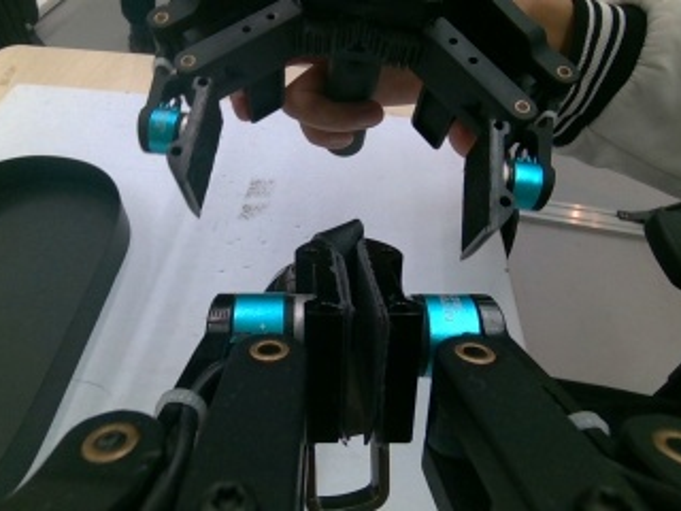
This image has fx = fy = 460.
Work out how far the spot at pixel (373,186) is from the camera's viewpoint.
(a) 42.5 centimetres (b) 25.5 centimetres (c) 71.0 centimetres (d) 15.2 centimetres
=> a
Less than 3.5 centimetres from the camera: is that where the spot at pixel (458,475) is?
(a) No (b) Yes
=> a
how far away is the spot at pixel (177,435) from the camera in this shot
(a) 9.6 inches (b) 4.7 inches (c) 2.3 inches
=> c
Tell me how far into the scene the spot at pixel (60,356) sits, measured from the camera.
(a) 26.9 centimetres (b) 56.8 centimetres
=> a
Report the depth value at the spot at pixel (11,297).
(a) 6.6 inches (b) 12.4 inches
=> b
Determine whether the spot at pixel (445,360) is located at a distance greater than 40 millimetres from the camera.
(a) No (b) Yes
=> b
